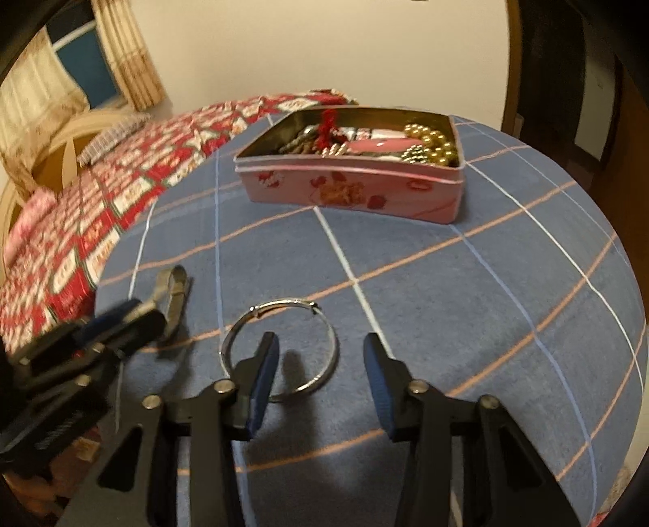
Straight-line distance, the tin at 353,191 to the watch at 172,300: 160 mm.
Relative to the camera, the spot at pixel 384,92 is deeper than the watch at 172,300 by 927 mm.
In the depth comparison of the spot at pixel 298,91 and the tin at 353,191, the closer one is the tin at 353,191.
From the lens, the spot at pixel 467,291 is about 136 mm away.
